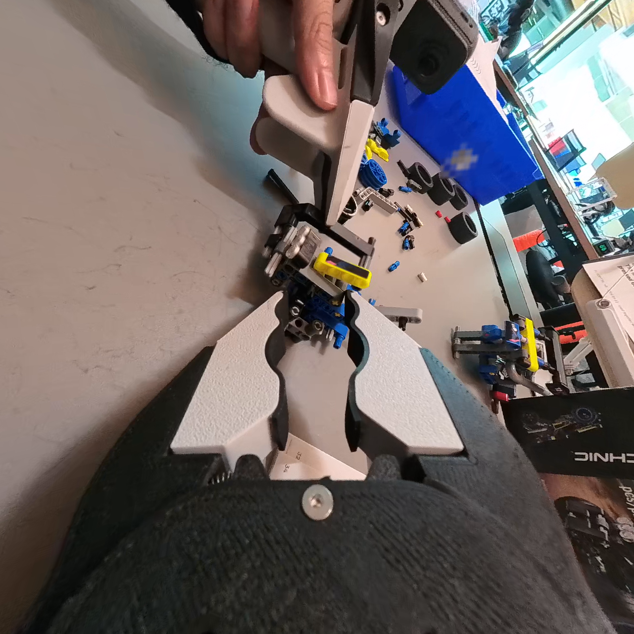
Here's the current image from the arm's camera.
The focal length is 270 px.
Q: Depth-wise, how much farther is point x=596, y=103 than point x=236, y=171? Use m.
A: Approx. 3.791 m
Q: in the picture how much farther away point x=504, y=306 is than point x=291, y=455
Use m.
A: Approx. 0.288 m
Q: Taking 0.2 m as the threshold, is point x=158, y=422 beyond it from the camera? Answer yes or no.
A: No
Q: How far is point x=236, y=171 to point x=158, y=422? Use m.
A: Approx. 0.177 m
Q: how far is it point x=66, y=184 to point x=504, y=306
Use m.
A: Approx. 0.521 m
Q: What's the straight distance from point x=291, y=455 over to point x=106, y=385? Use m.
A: Approx. 0.091 m
